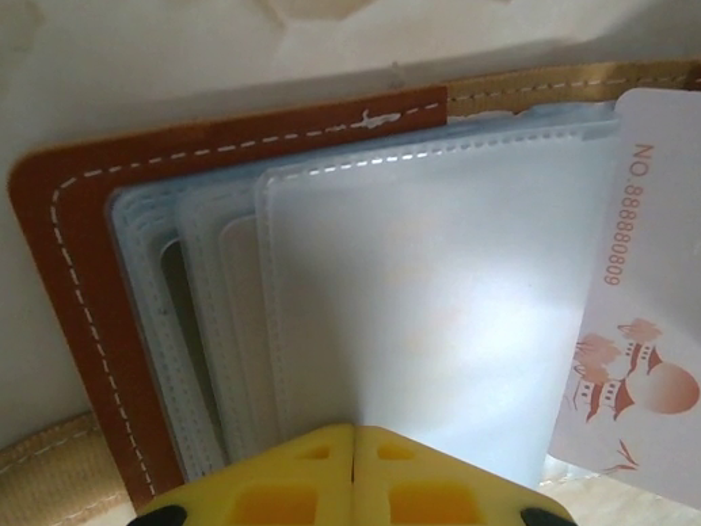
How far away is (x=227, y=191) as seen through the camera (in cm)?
6.5

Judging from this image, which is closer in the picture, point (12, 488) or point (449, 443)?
point (12, 488)

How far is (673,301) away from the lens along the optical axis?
93 millimetres

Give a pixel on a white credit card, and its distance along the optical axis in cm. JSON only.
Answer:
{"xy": [684, 266], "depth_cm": 8.9}

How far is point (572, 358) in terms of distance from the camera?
103mm

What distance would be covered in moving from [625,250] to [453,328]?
34 millimetres

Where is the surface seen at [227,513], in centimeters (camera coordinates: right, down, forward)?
(-1.5, 3.0, 6.5)

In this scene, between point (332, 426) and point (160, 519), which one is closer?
point (160, 519)

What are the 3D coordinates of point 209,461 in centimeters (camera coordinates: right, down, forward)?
(-2.3, 3.2, 8.6)

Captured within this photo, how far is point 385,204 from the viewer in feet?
0.241

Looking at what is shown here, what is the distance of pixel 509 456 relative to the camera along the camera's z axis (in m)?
0.111

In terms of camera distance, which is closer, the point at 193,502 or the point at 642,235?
the point at 193,502

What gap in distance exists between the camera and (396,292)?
0.266 feet

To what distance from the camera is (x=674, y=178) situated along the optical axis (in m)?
0.085

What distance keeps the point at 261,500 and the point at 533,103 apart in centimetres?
7.1

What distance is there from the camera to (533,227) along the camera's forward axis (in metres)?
0.084

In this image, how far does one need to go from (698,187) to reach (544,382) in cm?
4.4
